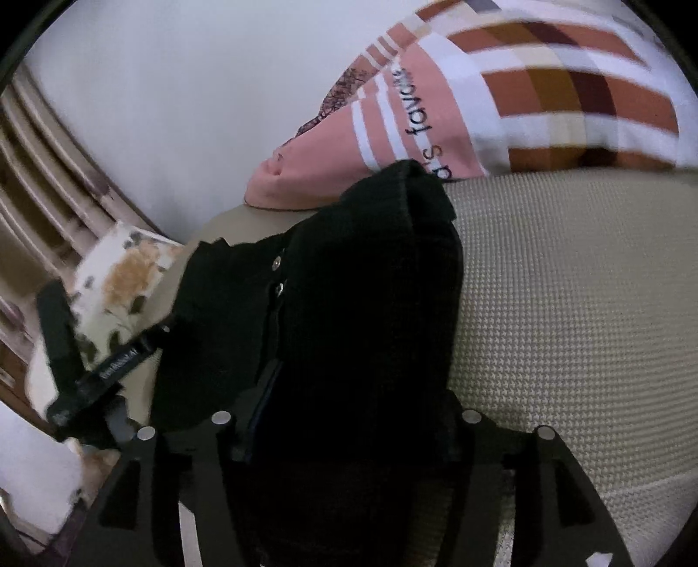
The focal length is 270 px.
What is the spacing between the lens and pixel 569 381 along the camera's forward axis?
0.067 meters

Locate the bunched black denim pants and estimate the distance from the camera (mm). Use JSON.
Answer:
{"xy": [362, 305], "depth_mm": 95}

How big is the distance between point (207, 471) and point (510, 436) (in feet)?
0.256

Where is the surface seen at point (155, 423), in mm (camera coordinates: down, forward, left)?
(113, 163, 161)

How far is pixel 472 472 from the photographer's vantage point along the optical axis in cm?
4.5

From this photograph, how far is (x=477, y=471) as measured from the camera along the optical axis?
1.77 inches

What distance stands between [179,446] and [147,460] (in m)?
0.012

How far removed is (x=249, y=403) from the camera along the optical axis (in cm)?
8.1

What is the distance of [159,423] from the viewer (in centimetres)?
16.0

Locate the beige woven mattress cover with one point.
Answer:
[567, 314]

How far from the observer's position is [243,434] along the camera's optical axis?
65mm

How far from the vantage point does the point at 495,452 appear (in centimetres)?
5.1

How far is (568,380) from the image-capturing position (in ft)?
0.222

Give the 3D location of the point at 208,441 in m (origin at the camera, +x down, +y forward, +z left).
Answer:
(0.040, 0.057, 0.037)
